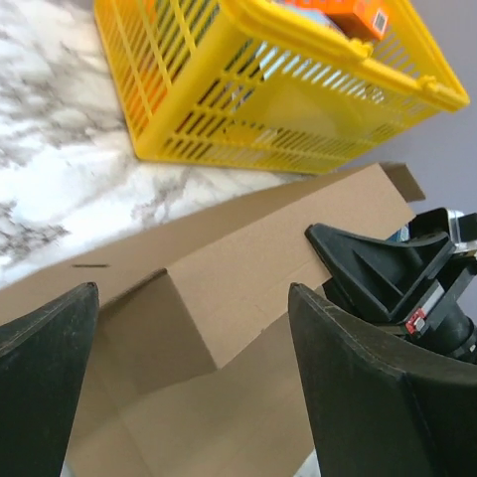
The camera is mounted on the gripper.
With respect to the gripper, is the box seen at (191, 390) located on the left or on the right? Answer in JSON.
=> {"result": "left"}
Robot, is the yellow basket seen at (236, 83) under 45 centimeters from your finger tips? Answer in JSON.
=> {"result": true}
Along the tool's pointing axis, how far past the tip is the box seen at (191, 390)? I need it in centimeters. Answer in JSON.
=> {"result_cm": 5.4}
